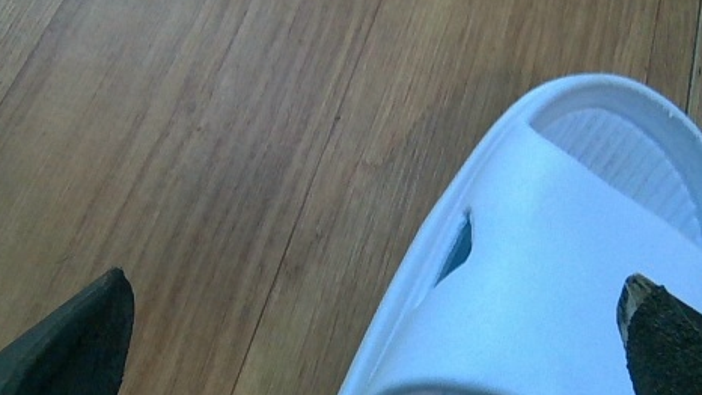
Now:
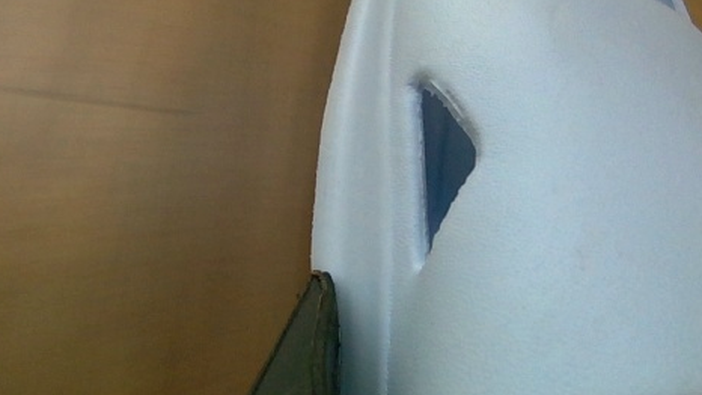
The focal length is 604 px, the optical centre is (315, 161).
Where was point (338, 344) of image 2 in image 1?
on the gripper
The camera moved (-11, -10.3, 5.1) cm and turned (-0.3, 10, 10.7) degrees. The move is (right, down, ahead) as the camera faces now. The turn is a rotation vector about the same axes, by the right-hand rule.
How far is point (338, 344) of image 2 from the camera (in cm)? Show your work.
Same point in image 1: it moves with the camera, so can't triangulate
Depth ~ 7.7 cm
